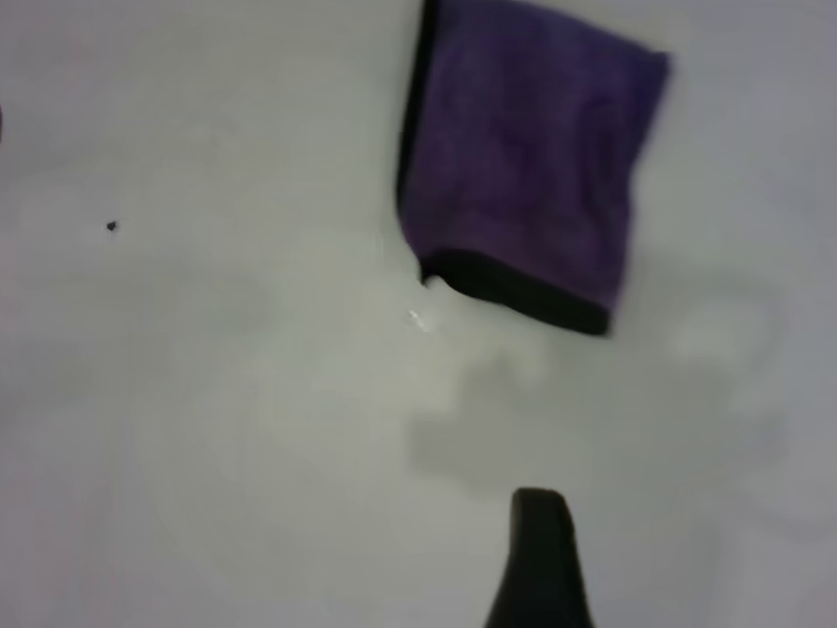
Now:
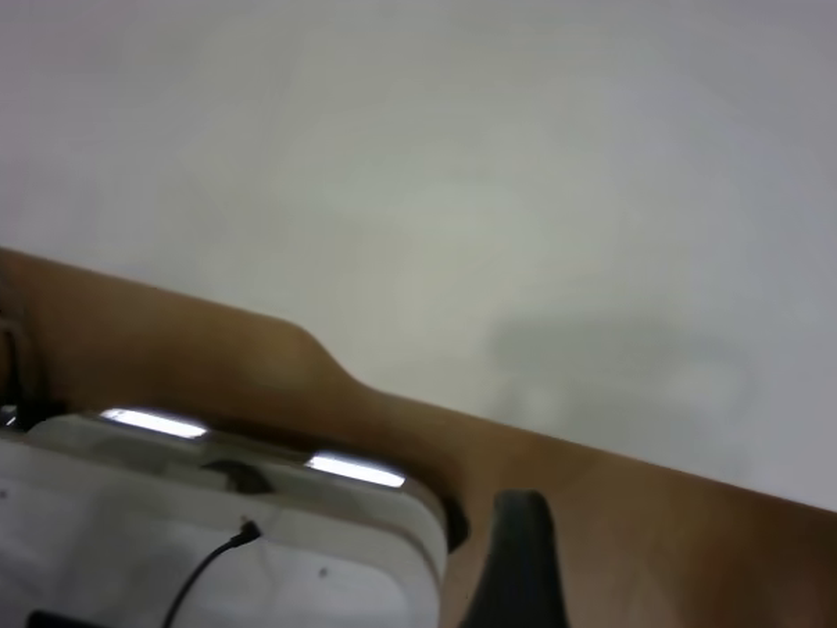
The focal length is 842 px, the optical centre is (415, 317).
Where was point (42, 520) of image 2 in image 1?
out of view
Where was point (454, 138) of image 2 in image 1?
[338, 554]
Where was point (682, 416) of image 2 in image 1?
out of view
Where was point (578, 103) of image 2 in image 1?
[493, 510]
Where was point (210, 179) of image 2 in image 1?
[21, 612]
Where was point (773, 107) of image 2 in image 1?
[736, 517]
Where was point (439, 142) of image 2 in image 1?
[318, 560]
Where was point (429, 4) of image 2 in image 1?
[303, 385]
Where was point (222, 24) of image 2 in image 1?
[36, 410]
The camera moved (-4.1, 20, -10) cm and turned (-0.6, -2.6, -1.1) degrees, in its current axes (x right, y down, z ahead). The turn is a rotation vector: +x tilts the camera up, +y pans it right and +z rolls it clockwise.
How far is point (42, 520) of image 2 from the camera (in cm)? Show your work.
In image 1: out of view, so can't triangulate
Estimated depth ≈ 43.1 cm
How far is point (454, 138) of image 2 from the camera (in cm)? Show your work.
In image 1: (338, 554)
Lens distortion: small
With the camera's turn undone = (338, 554) rotated by (0.6, 2.6, 1.1) degrees = (372, 543)
Parallax in y = 543 - 138 = 405 px
Pixels from centre = 543 - 317 = 226 px
Depth = (focal length * move down - pixels from centre * move ahead) / parallax = (842 * 20 - 226 * (-10)) / 405 = (16840 - (-2260)) / 405 = 19100 / 405 = 47.2 cm
